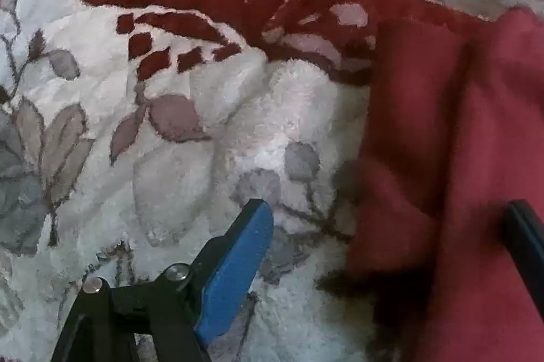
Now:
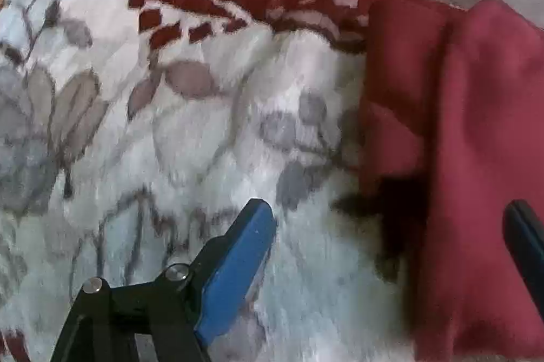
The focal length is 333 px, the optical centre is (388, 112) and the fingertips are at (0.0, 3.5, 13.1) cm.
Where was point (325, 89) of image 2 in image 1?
[320, 135]
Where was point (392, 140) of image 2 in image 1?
[389, 216]
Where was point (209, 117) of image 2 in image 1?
[189, 166]
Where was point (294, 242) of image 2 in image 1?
[274, 323]
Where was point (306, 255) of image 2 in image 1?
[287, 338]
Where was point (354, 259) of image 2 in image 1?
[341, 345]
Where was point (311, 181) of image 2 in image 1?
[297, 251]
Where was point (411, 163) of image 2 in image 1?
[412, 247]
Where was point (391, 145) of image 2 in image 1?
[387, 225]
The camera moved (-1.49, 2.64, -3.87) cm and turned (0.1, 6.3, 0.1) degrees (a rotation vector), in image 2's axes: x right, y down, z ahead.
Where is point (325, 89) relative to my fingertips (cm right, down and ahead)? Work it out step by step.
Match in image 1: (320, 135)
Lens distortion: small
Without the rotation = (320, 135) rotated by (-0.1, -6.3, -0.1) degrees = (281, 136)
Shift in y = 136 - 89 = 47 px
Pixels from centre = 136 - 112 = 24 px
Depth = (focal length * move down - pixels from centre * move ahead) / shift = (333 * 2.64 - 24 * (-3.87)) / 47 = (879.12 - (-92.88)) / 47 = 972 / 47 = 20.7 cm
Right of the camera = (x - centre x) * depth / focal length = (325 - 388) * 20.7 / 333 = -3.9 cm
Down from the camera = (y - centre y) * depth / focal length = (89 - 112) * 20.7 / 333 = -1.4 cm
Offset = (right, down, depth) - fingertips = (-3.9, -1.4, 20.7) - (0.0, 3.5, 13.1) = (-3.9, -4.9, 7.6) cm
Between the fingers? no
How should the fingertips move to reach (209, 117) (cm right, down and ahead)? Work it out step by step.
Match in image 1: (189, 166)
Lens distortion: too large to triangulate
Depth by eye ≈ 17.8 cm
Right of the camera ≈ -10.6 cm
Down from the camera ≈ 0.3 cm
Offset = (right, down, depth) - fingertips = (-10.6, 0.3, 17.8) - (0.0, 3.5, 13.1) = (-10.6, -3.2, 4.7) cm
Between the fingers? no
